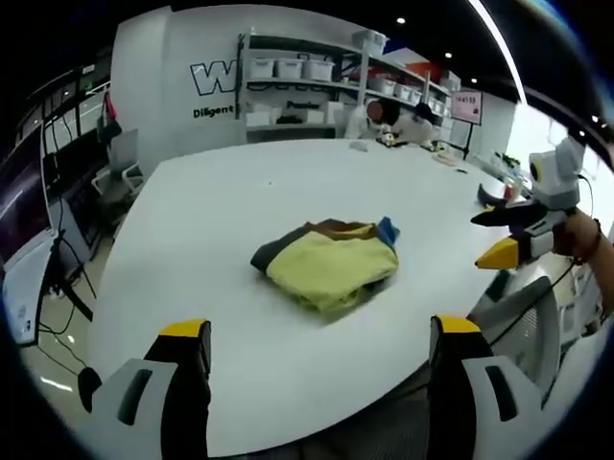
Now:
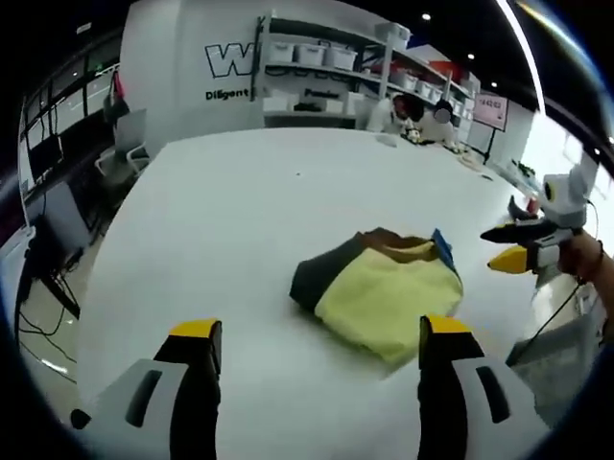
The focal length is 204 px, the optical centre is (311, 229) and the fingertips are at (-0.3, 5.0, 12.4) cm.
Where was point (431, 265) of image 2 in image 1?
[367, 242]
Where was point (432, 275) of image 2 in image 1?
[367, 249]
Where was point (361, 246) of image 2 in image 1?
[305, 230]
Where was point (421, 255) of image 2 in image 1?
[359, 235]
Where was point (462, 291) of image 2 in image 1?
[397, 262]
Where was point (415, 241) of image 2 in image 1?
[357, 226]
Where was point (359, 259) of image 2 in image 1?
[302, 238]
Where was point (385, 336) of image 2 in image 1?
[314, 288]
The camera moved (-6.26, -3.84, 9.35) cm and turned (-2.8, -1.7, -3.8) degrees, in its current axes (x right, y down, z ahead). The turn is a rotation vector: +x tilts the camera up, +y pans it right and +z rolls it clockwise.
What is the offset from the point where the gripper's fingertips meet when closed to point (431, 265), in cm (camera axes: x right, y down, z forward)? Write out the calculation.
In image 1: (367, 242)
Lens distortion: too large to triangulate
Estimated depth ≈ 25.0 cm
Right of the camera ≈ 16.9 cm
Down from the camera ≈ 5.2 cm
Offset = (right, down, depth) − fingertips = (16.9, 5.2, 25.0) − (-0.3, 5.0, 12.4) = (17.2, 0.2, 12.6) cm
Would closing now pinch that exact spot? no
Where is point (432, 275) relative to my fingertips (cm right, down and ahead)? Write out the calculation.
In image 1: (367, 249)
Lens distortion: too large to triangulate
Estimated depth ≈ 23.4 cm
Right of the camera ≈ 16.1 cm
Down from the camera ≈ 6.2 cm
Offset = (right, down, depth) − fingertips = (16.1, 6.2, 23.4) − (-0.3, 5.0, 12.4) = (16.4, 1.2, 11.0) cm
Would closing now pinch that exact spot? no
